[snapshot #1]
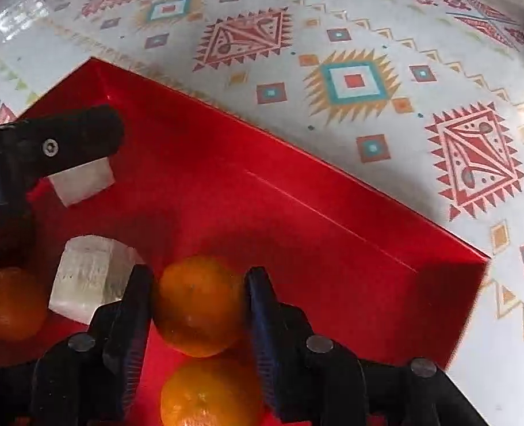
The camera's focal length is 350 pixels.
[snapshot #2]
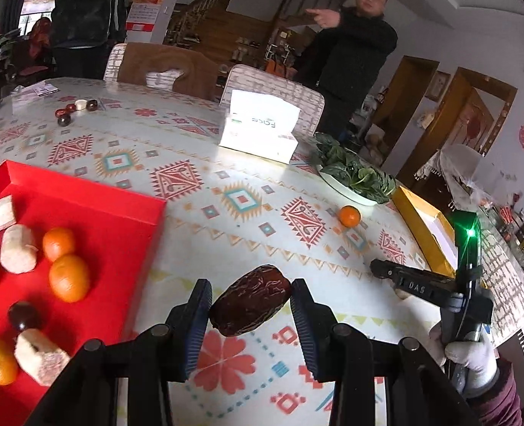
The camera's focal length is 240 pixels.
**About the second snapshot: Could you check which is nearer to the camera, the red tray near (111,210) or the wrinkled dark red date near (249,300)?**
the wrinkled dark red date

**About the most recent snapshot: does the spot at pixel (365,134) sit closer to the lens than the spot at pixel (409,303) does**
nope

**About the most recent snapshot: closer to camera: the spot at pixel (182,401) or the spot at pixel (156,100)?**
the spot at pixel (182,401)

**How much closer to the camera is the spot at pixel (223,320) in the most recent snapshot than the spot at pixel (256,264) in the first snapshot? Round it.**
2 inches

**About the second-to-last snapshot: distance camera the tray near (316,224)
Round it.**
6 inches

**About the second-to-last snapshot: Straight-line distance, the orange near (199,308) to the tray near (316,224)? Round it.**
3 inches

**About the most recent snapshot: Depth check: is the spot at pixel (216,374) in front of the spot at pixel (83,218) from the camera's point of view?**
yep

